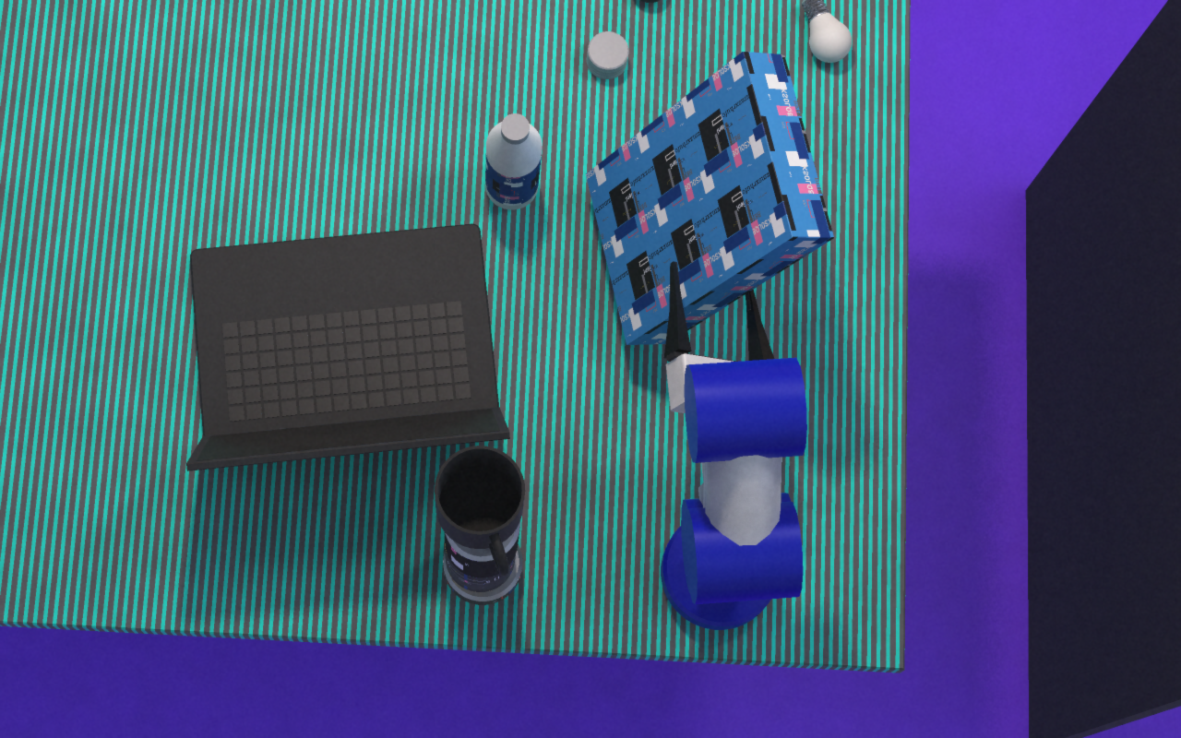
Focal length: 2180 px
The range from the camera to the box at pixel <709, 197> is 2.25 meters.
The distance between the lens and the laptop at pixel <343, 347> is 2.40 meters.
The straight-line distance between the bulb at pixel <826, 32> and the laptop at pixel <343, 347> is 0.66 meters.
